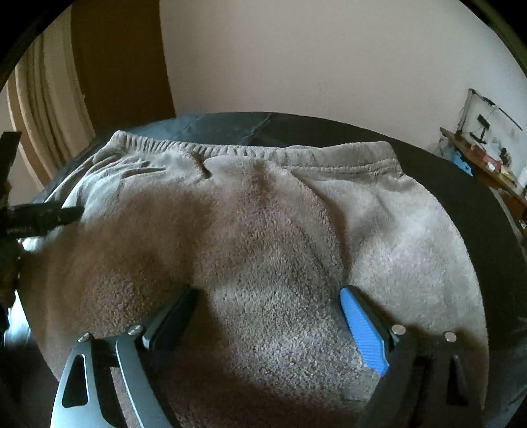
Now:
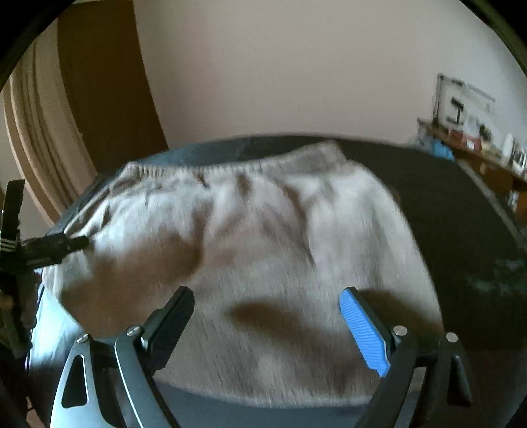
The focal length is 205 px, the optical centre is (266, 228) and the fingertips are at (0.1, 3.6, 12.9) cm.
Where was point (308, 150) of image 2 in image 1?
[352, 144]
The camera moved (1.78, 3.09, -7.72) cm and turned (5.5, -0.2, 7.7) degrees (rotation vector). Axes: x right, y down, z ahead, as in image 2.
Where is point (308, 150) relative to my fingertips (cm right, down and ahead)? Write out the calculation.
Same point in image 1: (352, 144)
Lens distortion: too large to triangulate
Depth by eye: about 26.9 cm
Right of the camera: about 5.8 cm
Down from the camera: about -10.9 cm
Offset = (right, down, depth) - fingertips = (5.8, -10.9, 26.9) - (0.1, 3.6, 12.9) = (5.7, -14.5, 14.0) cm
Is that point where the fingertips would close? no
